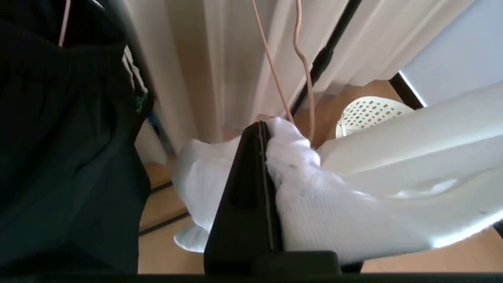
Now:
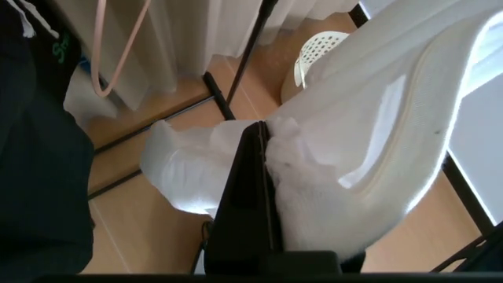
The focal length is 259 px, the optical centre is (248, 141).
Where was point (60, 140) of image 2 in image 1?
[129, 175]
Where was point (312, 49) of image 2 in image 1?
[353, 112]
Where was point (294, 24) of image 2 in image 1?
[336, 90]
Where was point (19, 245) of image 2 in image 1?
[89, 261]
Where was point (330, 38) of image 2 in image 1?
[371, 102]
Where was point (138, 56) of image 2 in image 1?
[195, 112]
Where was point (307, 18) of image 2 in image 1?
[348, 84]
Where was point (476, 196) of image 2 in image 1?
out of view
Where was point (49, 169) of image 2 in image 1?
[118, 199]
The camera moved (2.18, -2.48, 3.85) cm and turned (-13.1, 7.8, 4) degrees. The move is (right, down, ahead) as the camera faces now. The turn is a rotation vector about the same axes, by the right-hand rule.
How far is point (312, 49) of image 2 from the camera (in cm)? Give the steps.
Match in image 1: (353, 112)
Lens distortion: small
With the camera's turn undone = (353, 112) rotated by (13.1, -7.8, -4) degrees = (314, 46)
Shift in y = 46 - 49 = -3 px, too small to triangulate
Estimated depth ~ 122.4 cm
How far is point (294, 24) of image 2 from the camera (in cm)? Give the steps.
Match in image 1: (336, 90)
Lens distortion: small
With the camera's turn undone = (336, 90) rotated by (13.1, -7.8, -4) degrees = (297, 22)
Shift in x = 297 - 294 = 3 px, too small to triangulate
Estimated depth ~ 136.4 cm
